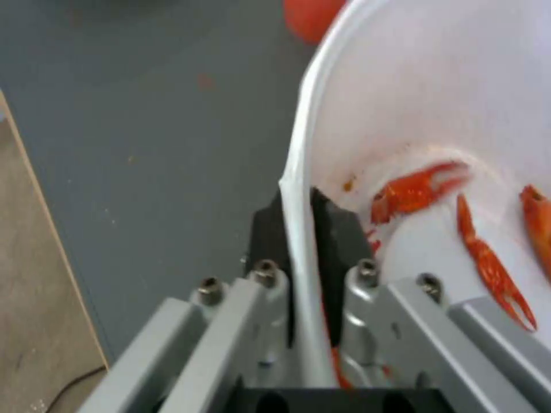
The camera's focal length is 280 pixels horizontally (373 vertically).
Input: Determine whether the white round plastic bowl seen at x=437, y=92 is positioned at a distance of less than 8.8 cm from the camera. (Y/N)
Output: N.
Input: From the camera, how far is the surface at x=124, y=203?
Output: Looks like 19 cm.
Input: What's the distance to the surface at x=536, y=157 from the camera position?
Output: The camera is 17 cm from the surface at x=536, y=157.
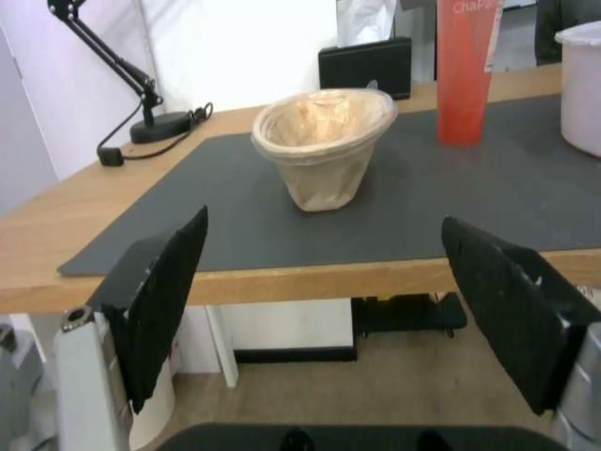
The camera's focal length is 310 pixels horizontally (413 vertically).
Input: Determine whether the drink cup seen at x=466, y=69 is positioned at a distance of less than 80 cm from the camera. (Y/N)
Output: Y.
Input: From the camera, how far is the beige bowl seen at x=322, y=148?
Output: Looks like 25 cm.
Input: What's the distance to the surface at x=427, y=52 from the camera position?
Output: The camera is 273 cm from the surface at x=427, y=52.
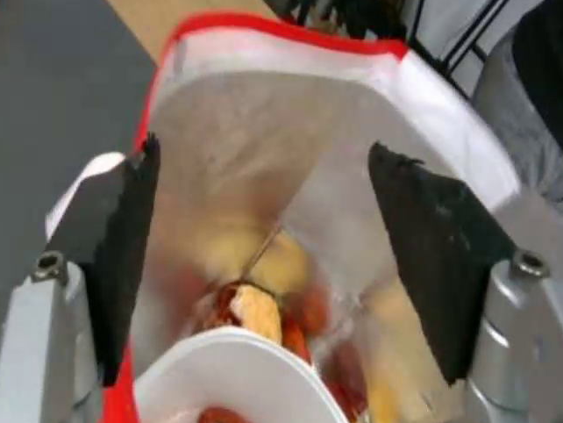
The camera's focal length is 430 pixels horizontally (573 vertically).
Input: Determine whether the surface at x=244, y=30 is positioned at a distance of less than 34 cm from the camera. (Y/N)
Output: Y.
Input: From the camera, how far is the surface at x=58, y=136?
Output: Looks like 45 cm.
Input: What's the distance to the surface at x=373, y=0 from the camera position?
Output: The camera is 230 cm from the surface at x=373, y=0.
